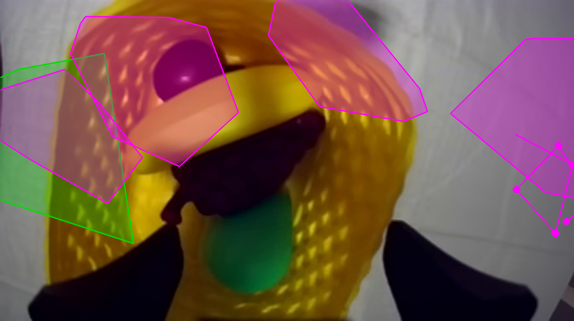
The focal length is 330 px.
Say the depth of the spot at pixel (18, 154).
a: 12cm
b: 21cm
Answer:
b: 21cm
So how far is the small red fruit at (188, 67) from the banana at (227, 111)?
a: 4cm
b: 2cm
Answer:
a: 4cm
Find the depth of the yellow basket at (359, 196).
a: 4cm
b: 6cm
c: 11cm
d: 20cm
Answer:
d: 20cm
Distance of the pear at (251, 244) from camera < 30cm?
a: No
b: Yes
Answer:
b: Yes
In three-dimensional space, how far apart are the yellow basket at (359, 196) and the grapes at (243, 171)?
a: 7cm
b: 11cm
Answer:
a: 7cm
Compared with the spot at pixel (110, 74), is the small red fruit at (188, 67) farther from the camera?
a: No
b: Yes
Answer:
b: Yes
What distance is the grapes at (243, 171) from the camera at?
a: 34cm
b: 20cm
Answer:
b: 20cm
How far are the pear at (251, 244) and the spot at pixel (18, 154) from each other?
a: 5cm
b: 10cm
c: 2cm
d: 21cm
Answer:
d: 21cm
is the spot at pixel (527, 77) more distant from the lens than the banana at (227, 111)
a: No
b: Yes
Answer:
b: Yes
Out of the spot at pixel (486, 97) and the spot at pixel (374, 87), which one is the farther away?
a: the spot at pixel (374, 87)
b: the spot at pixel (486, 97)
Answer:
b: the spot at pixel (486, 97)
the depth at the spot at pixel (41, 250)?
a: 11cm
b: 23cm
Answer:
b: 23cm
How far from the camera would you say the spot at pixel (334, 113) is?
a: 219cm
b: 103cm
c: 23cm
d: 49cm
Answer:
c: 23cm
